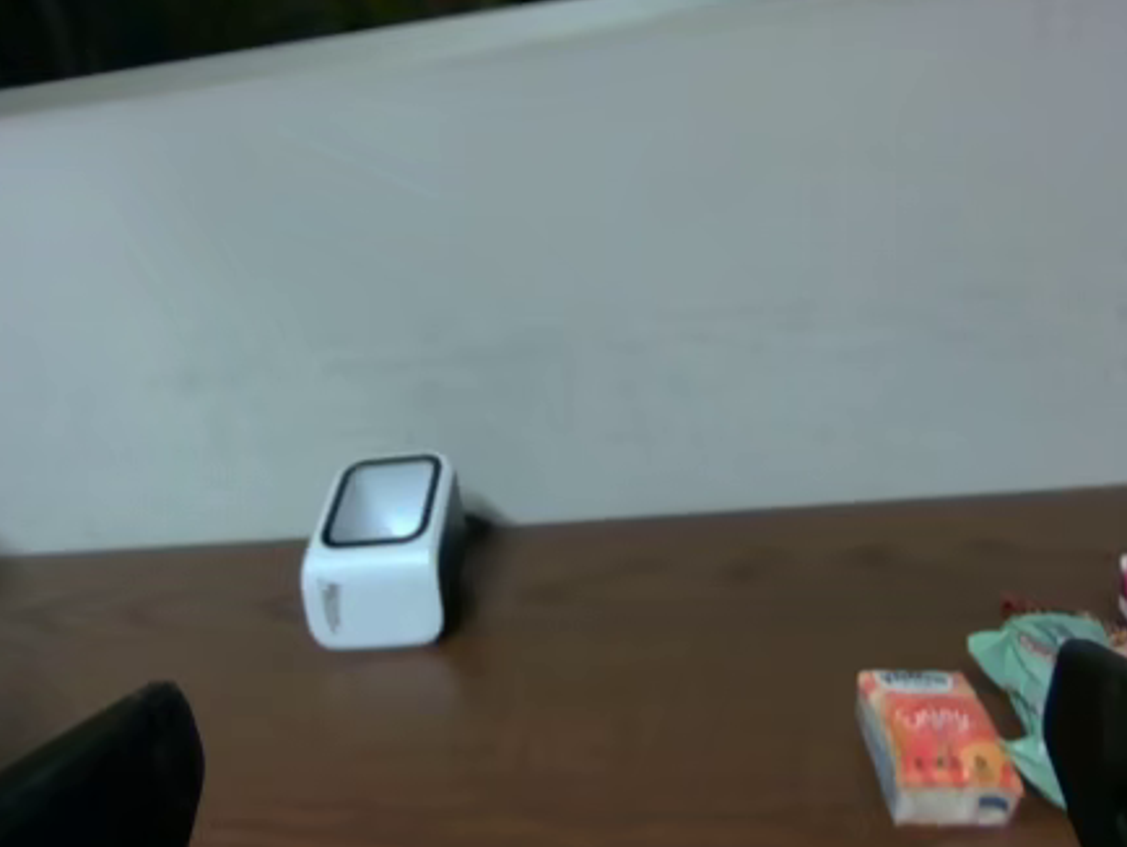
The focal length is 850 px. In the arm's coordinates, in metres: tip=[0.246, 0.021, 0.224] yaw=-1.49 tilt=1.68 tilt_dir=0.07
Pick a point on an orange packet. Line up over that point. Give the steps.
Orange packet: at (949, 775)
Where the gripper would land: below the picture
Offset right in the picture ≈ 0.120 m
Offset up in the picture ≈ 0.209 m
Picture right, in the arm's axes = (cos(yaw), sin(yaw)) = (cos(-1.49), sin(-1.49)) = (0.081, -0.997)
Picture up, in the arm's axes = (-sin(yaw), cos(yaw)) = (0.997, 0.081)
Move = offset right × picture right + offset up × picture up = 0.120 × (0.081, -0.997) + 0.209 × (0.997, 0.081) = (0.218, -0.103) m
Target = tip + move = (0.246, 0.021) + (0.218, -0.103) = (0.464, -0.082) m
Length of the move = √(0.218² + (-0.103)²) = 0.241 m
Lined up before the move (within 0.02 m)? 0.241 ≥ 0.02, so no
